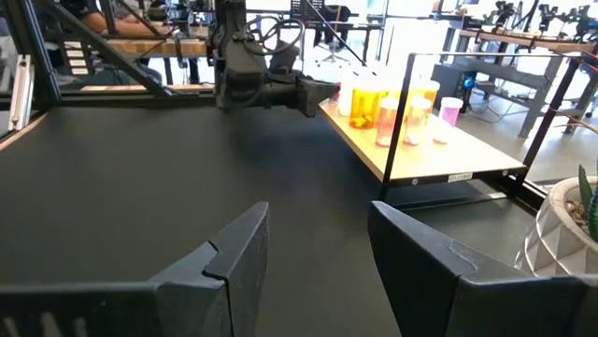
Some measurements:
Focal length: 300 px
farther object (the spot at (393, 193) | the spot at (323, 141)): The spot at (323, 141).
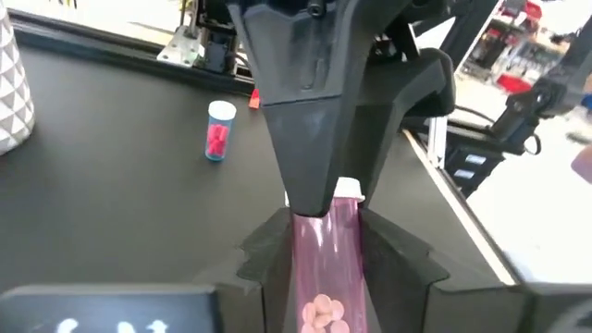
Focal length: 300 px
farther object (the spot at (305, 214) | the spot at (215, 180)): The spot at (215, 180).
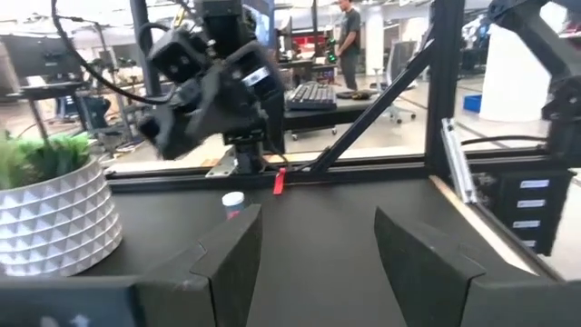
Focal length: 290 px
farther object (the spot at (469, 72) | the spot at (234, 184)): The spot at (469, 72).
